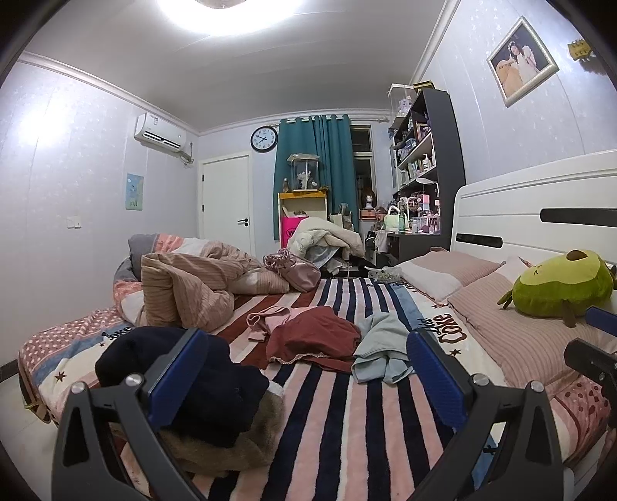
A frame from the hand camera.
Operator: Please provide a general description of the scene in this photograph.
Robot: The photograph shows a lived-in bedroom dominated by a bed with several garments and bedding items lying on it. A white door, teal curtains and a dark shelf filled with various items are visible towards the back, and an air conditioner is mounted on the left wall. Dark gripper jaws with blue pads appear in the foreground.
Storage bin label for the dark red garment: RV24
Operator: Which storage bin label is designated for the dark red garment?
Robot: Storage bin label RV24.
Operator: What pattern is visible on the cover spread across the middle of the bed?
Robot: The cover has a pattern of stripes, including dark navy and pale pink ones.
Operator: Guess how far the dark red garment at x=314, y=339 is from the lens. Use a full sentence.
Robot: The depth of the dark red garment at x=314, y=339 is 0.58 metres.
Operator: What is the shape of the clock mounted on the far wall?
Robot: The wall clock is round.
